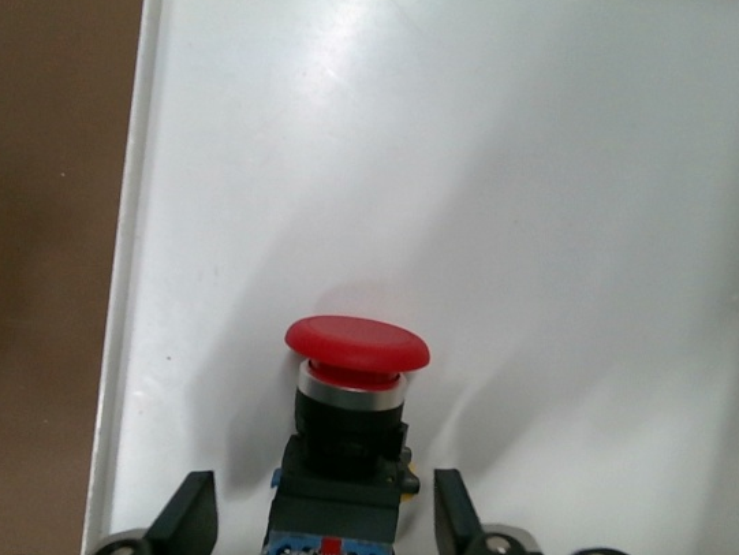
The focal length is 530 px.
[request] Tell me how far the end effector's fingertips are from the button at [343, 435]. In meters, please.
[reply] 0.040 m.
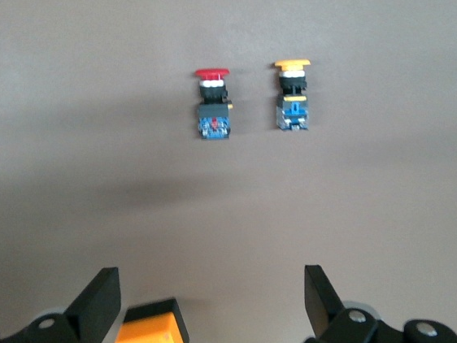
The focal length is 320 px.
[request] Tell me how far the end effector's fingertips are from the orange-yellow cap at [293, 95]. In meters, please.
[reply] 0.235 m.
